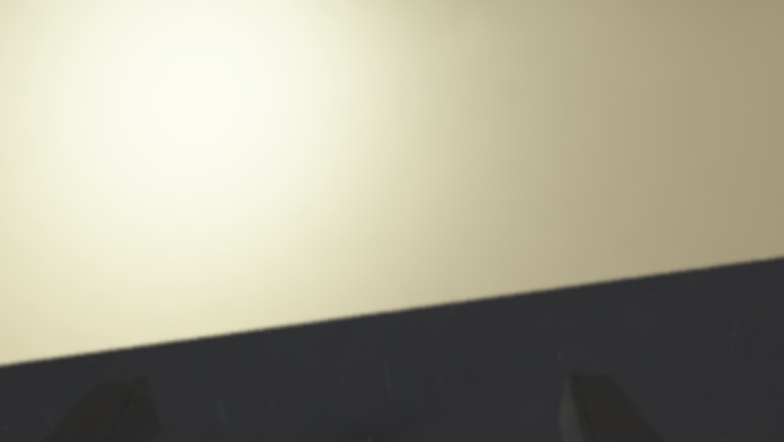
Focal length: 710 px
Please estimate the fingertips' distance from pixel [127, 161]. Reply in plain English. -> Around 5.5 inches, I'd say.
